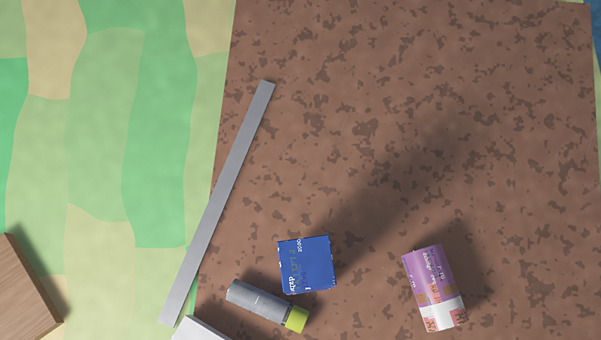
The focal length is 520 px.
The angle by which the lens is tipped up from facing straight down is 14°.
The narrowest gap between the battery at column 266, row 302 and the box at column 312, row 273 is 0.005 m.
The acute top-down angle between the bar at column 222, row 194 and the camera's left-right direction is 69°.
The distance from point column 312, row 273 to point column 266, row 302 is 0.106 m.
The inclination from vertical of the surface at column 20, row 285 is 90°.
